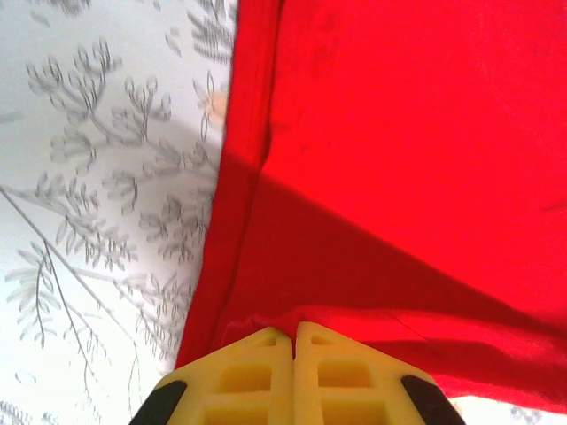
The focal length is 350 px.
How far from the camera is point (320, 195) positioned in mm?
185

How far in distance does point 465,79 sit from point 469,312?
14.4cm

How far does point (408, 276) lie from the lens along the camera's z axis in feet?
0.66

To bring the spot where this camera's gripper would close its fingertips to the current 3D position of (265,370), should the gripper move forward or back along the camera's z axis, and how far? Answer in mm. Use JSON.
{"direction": "back", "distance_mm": 22}

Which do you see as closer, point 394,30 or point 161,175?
point 161,175

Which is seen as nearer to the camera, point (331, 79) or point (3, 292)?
point (3, 292)

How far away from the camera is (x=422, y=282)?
203 millimetres

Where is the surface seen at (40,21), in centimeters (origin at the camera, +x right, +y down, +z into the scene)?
(-9.5, -7.4, 13.2)

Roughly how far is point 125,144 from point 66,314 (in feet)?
0.24

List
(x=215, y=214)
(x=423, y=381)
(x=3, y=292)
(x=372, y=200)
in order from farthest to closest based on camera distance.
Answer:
(x=372, y=200) → (x=215, y=214) → (x=3, y=292) → (x=423, y=381)

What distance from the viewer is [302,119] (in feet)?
0.59

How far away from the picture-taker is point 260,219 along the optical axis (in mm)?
177

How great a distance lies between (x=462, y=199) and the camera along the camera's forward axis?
0.21 m

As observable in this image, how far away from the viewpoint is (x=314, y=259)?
184 mm

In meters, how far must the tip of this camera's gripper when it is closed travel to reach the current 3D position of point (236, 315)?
0.08

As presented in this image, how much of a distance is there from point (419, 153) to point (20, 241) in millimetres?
200

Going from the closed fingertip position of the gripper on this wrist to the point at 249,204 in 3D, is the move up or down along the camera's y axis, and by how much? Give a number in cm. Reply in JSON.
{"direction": "up", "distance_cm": 3.8}

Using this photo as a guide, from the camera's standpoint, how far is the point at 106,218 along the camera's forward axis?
5.73 inches

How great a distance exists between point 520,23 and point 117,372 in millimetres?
302

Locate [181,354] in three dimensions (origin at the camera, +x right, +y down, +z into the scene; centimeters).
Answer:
(-5.0, 6.7, 16.2)

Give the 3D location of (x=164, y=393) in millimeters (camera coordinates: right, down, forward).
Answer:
(-22, 33, 62)

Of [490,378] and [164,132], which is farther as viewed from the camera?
[490,378]

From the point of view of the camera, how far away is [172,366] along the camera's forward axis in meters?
0.16

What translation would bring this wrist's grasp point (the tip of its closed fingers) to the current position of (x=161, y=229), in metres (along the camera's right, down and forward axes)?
(-0.059, -0.027, 0.063)

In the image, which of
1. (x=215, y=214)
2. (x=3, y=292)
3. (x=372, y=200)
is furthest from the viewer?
(x=372, y=200)

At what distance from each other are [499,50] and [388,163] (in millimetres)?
107

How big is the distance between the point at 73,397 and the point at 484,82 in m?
0.27
